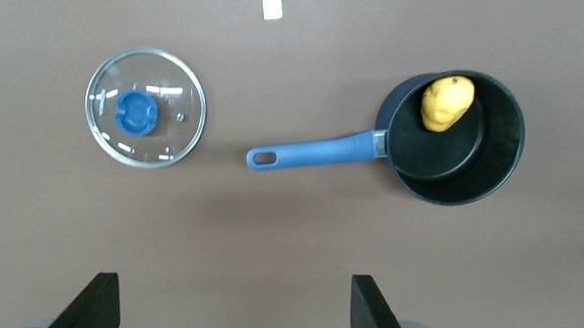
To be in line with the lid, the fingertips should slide 142 mm to the left.
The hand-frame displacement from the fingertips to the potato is 226 mm to the right, 74 mm up and 304 mm forward.
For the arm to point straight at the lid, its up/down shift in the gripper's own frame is 48 mm up.
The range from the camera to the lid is 517 mm.
